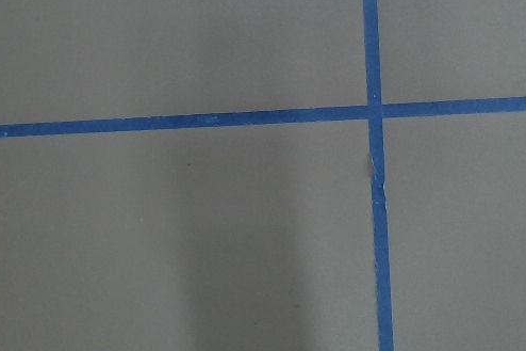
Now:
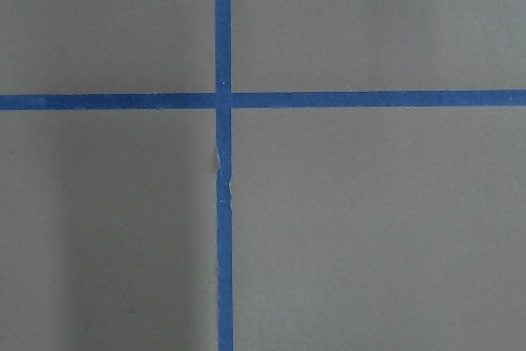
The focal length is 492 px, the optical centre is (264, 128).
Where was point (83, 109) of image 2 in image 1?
[252, 124]
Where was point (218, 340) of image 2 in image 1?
[378, 334]
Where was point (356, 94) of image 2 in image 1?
[499, 100]
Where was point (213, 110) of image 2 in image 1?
[365, 121]
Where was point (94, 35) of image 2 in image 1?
[260, 61]
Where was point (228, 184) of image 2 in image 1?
[382, 186]
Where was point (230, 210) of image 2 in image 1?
[385, 211]
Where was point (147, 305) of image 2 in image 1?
[311, 300]
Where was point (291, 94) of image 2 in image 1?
[437, 103]
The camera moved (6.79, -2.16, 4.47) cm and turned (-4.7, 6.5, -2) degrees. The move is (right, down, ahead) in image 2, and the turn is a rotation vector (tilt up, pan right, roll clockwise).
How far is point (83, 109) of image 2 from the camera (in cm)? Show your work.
Match in image 1: (252, 124)
Lens distortion: small
Corrected for the turn = (252, 124) rotated by (4.7, -6.5, 2) degrees = (196, 82)
Disparity in x = 196 - 83 = 113 px
Pixels from centre = 196 - 264 = -68 px
Depth = (focal length × move right - pixels from centre × move ahead) / disparity = (492 × 6.79 - (-68) × 4.47) / 113 = (3340.68 - (-303.96)) / 113 = 3644.64 / 113 = 32.3 cm
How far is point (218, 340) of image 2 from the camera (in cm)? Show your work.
Match in image 1: (378, 334)
Lens distortion: small
Corrected for the turn = (378, 334) rotated by (4.7, -6.5, 2) degrees = (312, 287)
Disparity in x = 312 - 218 = 94 px
Pixels from centre = 312 - 264 = 48 px
Depth = (focal length × move right - pixels from centre × move ahead) / disparity = (492 × 6.79 - 48 × 4.47) / 94 = (3340.68 - 214.56) / 94 = 3126.12 / 94 = 33.3 cm
